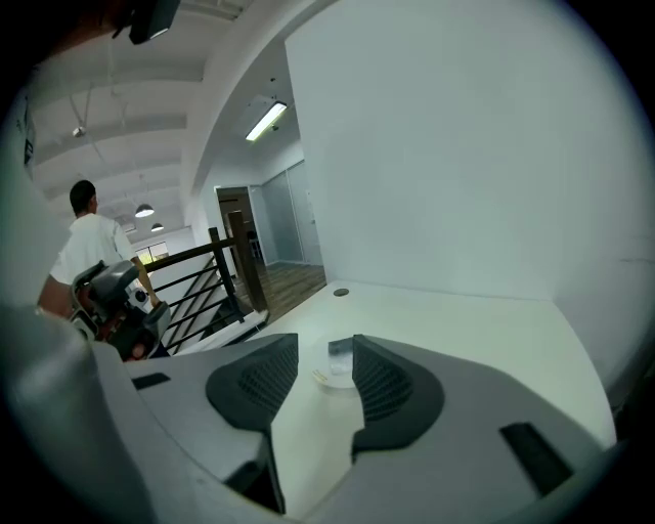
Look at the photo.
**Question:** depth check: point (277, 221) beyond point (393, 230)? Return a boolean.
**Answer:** True

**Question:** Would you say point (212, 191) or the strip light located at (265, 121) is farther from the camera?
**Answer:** Point (212, 191).

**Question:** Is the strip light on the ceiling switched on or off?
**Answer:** Switched on

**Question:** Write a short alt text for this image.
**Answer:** Wrist-camera view of a gripper above a white table, with a person and a stair railing in the background.

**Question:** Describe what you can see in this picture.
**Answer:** Your gripper's two dark, textured fingers point over a white tabletop with a small clear object between them, while a person in a white top stands at the left near a dark railing in a white-walled building.

